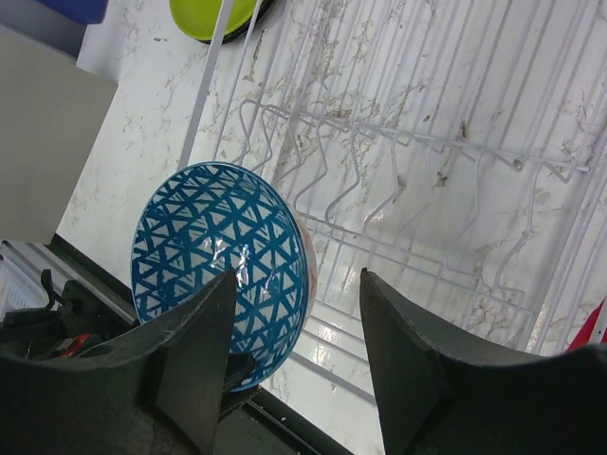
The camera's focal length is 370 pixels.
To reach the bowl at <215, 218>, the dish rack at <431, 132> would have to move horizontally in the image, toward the left.
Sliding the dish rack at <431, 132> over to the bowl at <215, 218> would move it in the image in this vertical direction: down.
